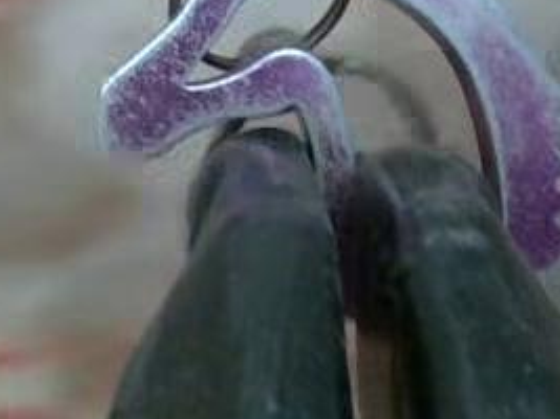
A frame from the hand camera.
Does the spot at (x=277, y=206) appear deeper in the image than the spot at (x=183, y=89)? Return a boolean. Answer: false
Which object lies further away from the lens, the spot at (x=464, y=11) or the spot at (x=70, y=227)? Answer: spot at (x=70, y=227)
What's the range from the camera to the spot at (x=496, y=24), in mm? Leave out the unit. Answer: 102
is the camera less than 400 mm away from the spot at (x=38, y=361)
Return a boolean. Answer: true
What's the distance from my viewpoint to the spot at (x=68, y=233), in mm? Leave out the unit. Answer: 220
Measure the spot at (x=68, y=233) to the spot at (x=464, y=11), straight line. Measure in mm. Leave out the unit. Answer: 145
